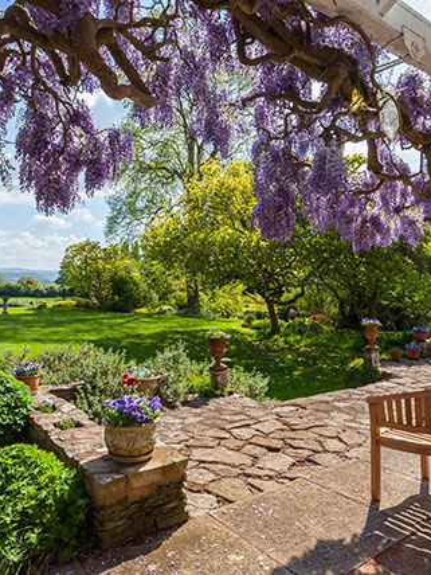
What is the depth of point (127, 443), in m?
2.87
